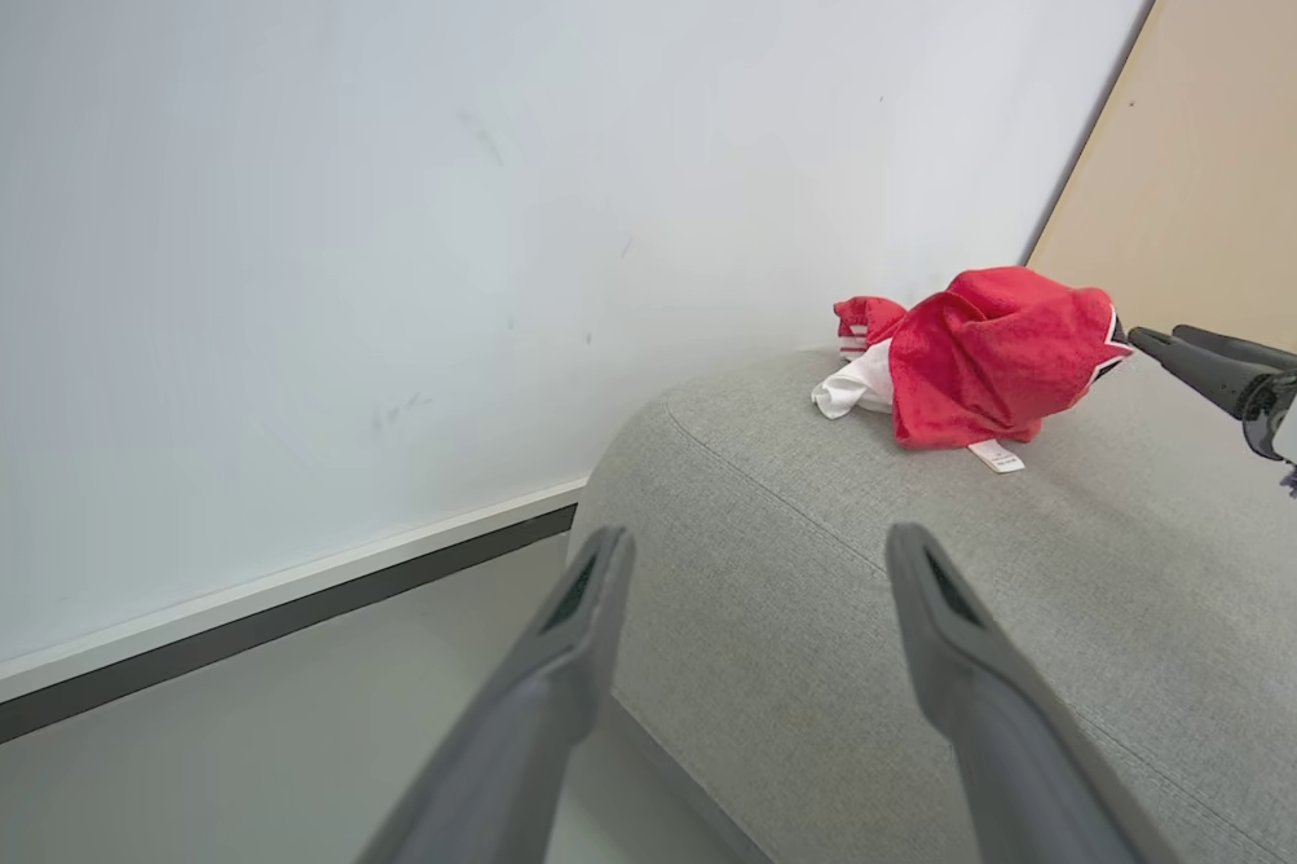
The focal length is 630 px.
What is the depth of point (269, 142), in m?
0.38
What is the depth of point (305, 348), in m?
0.46
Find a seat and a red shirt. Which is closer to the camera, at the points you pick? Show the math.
Seat: at (1080, 622), depth ≈ 33.3 cm
Red shirt: at (991, 355), depth ≈ 40.5 cm
Comparison: 33.3 < 40.5
Answer: seat
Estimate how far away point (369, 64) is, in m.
0.40
